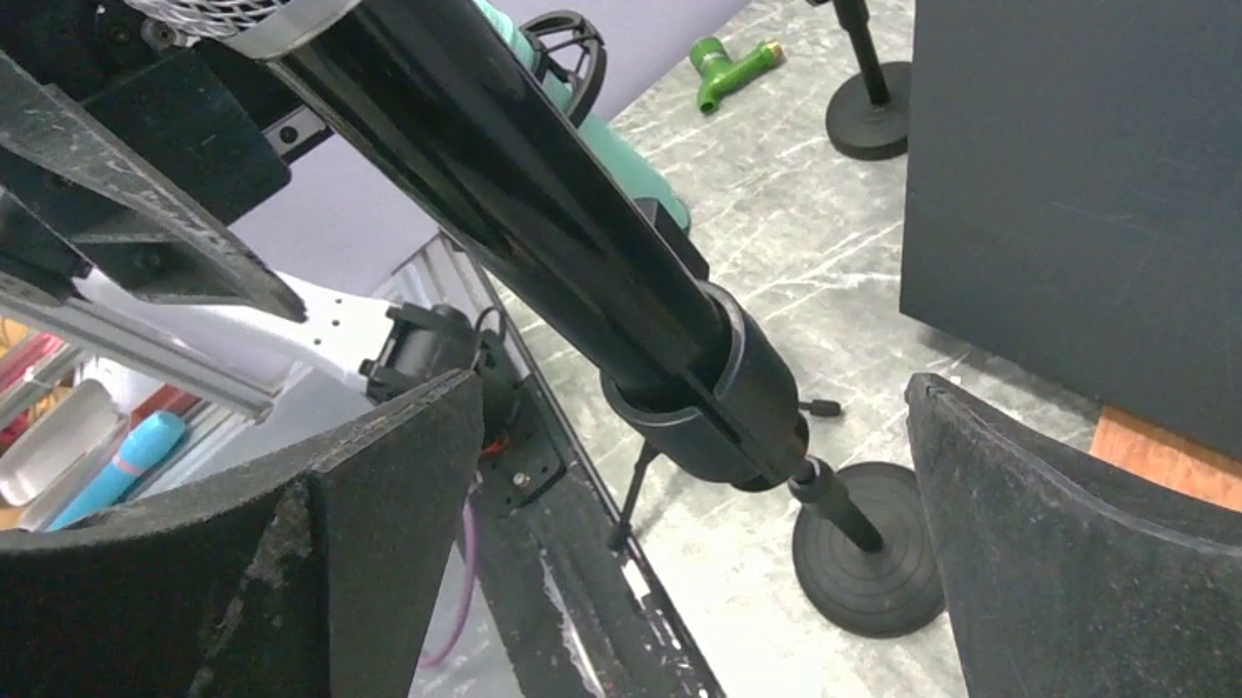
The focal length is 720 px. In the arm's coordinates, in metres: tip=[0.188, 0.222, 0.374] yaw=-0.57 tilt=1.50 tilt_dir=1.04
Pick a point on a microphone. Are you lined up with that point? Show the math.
Microphone: at (500, 182)
Spot straight below the gripper: (964, 660)
Gap right in the image ≈ -0.021 m
Gap up in the image ≈ 0.028 m
Image right, in the arm's axes = (cos(yaw), sin(yaw)) = (cos(-0.57), sin(-0.57)) = (0.842, -0.540)
Image up, in the arm's axes = (-sin(yaw), cos(yaw)) = (0.540, 0.842)
Move = gap right × image right + gap up × image up = -0.021 × (0.842, -0.540) + 0.028 × (0.540, 0.842) = (-0.003, 0.035) m
New position = tip + move = (0.188, 0.222) + (-0.003, 0.035) = (0.185, 0.257) m
Distance to move = √((-0.003)² + 0.035²) = 0.035 m
Lined up (within 0.02 m)? 0.035 ≥ 0.02, so no
